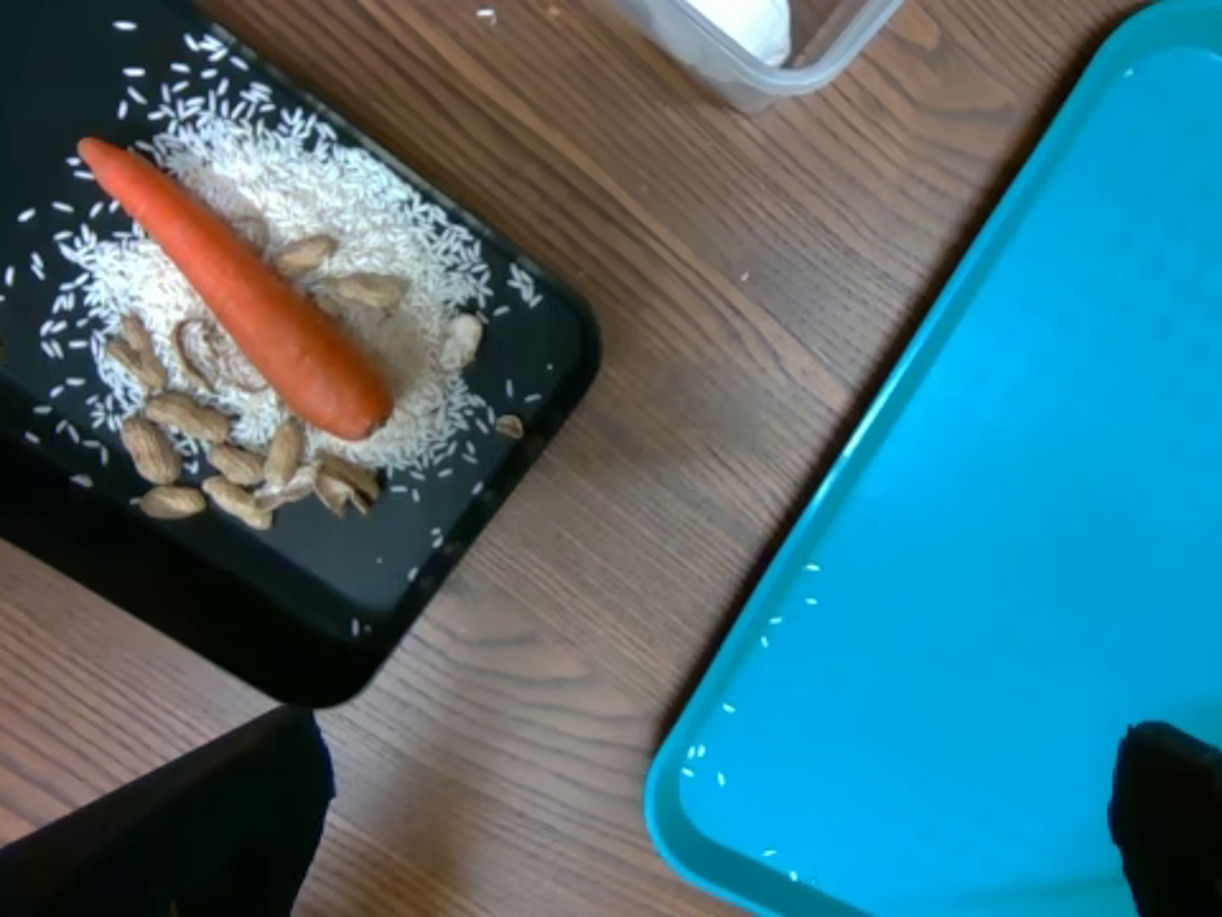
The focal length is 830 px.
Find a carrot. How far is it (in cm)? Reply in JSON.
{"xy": [316, 368], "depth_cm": 27.8}
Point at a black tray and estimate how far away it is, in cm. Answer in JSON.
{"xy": [294, 602], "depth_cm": 32.9}
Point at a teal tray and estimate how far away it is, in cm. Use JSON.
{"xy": [1169, 518], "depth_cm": 35.3}
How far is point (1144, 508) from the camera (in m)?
0.35
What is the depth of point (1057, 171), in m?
0.32
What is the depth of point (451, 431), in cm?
31.8
